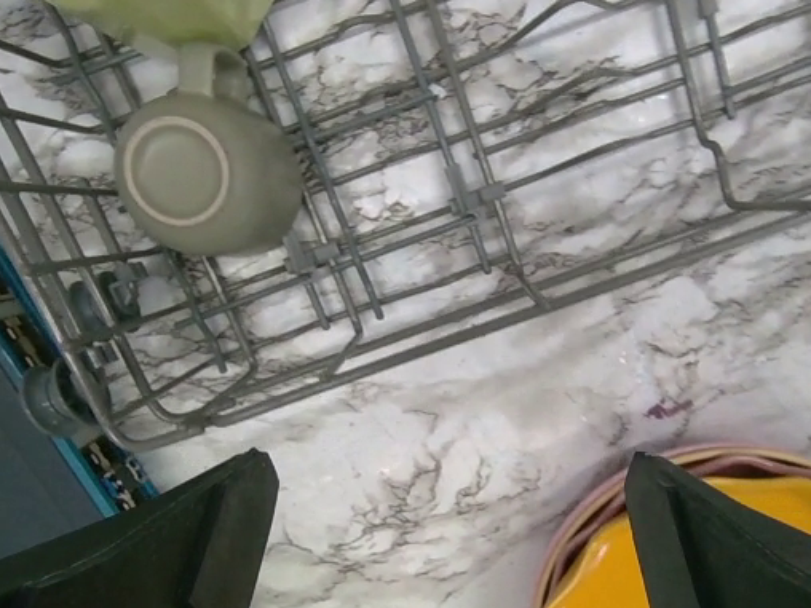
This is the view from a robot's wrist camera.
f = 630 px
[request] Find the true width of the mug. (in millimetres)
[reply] 68 mm
